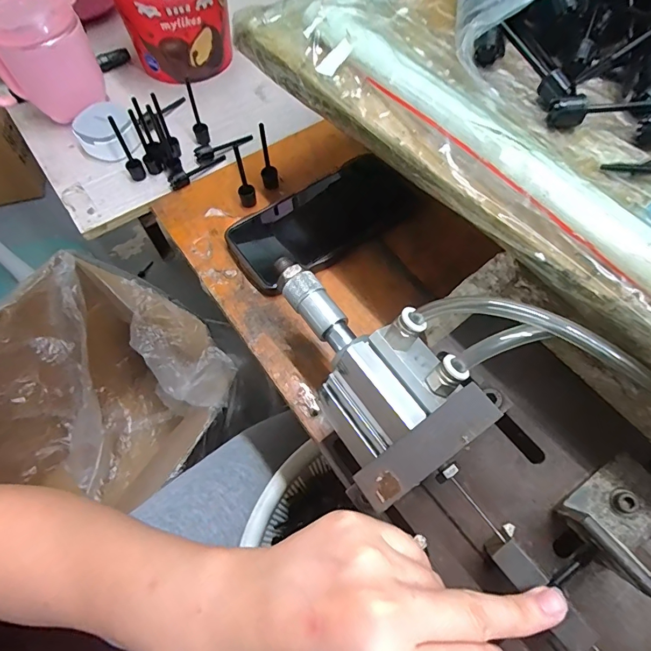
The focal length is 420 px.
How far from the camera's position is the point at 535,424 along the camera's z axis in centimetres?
23.9

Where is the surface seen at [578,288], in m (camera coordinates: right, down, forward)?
(0.112, -0.016, 0.185)

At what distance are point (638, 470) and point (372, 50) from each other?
0.899 feet

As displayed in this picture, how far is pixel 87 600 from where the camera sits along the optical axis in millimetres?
199

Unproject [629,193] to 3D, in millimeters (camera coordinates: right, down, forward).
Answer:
(151, -66, 207)

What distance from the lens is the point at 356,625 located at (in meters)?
0.144

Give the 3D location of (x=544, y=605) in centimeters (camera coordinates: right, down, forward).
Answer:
(9.6, 12.3, 18.3)

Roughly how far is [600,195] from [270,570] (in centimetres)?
21.6

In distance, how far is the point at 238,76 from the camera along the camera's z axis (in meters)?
0.483

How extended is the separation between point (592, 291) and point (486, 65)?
0.162 metres

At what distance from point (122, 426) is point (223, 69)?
747 mm

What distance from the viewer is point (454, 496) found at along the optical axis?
0.789 ft

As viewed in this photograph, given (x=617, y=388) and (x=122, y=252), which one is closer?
(x=617, y=388)

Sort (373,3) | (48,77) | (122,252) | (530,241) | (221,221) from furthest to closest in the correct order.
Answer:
(122,252), (48,77), (221,221), (373,3), (530,241)

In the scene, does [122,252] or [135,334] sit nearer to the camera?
[135,334]

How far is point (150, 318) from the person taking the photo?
66.5 cm

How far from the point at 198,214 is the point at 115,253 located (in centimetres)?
101.7

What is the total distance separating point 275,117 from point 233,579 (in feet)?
1.424

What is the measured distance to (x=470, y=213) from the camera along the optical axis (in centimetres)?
20.9

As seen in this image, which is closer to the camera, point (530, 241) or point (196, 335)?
point (530, 241)

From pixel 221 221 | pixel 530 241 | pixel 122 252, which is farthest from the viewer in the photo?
pixel 122 252

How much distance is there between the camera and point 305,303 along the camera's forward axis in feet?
0.835

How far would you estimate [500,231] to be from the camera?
7.93 inches
